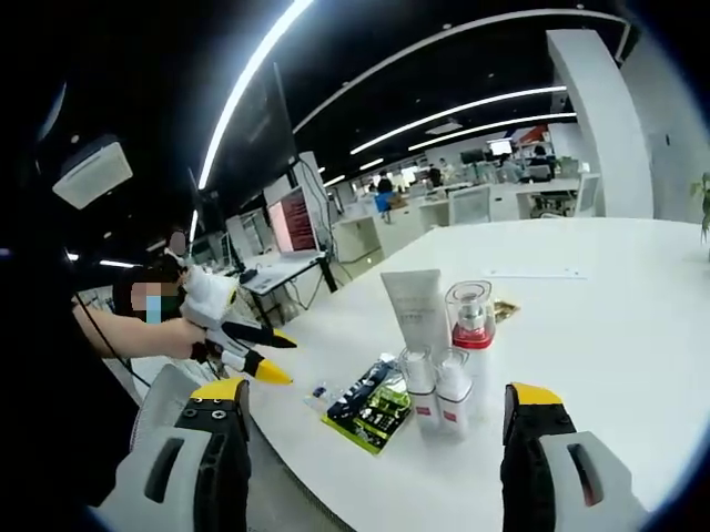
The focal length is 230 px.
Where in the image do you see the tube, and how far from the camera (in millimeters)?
(413, 317), 220 millimeters

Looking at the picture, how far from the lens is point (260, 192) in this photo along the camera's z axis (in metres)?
0.804

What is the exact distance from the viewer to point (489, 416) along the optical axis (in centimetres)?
21.4

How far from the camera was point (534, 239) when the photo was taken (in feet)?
2.144

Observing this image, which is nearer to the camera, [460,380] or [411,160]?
[460,380]

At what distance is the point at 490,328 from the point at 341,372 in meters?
0.288

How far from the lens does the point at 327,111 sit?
321.1 cm

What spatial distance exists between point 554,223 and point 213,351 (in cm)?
112.7

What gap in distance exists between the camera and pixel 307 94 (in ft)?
8.387

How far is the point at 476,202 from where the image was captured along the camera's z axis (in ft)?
5.737

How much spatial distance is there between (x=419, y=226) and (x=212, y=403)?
9.200 ft

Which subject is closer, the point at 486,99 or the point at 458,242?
the point at 458,242

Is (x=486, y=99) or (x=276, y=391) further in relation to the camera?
(x=486, y=99)

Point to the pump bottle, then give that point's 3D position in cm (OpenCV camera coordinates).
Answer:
[469,323], at (8.5, 3.9, 18.1)

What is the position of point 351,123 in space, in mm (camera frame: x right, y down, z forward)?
(-358, -3044, 3932)

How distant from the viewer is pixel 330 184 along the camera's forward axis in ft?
17.251

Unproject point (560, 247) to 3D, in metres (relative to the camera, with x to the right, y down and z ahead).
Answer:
(0.577, -0.086, 0.527)

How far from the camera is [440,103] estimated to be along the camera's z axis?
3.537 metres

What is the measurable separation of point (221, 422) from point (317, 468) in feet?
0.774
